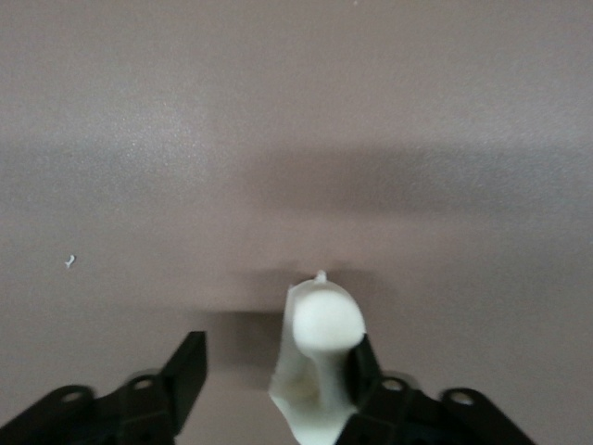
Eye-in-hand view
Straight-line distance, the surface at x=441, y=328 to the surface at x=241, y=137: 5.2 inches.
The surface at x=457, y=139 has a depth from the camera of 6.3 inches.
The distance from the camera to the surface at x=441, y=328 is 6.9 inches.
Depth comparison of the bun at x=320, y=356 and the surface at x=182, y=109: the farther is the surface at x=182, y=109.
